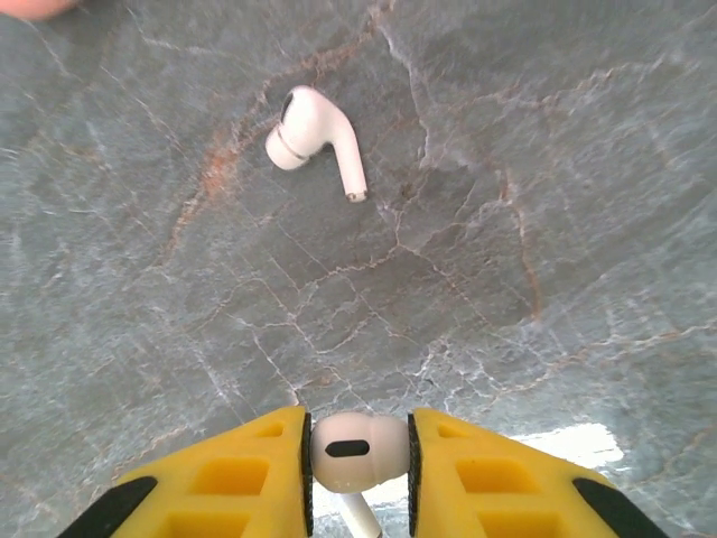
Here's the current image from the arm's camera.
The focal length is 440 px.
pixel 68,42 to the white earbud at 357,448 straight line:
149 mm.
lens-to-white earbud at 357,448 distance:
80 mm.
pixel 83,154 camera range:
141 mm.
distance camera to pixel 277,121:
127 mm.
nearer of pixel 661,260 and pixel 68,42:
Pixel 661,260.
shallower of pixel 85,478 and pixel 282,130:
Pixel 282,130.
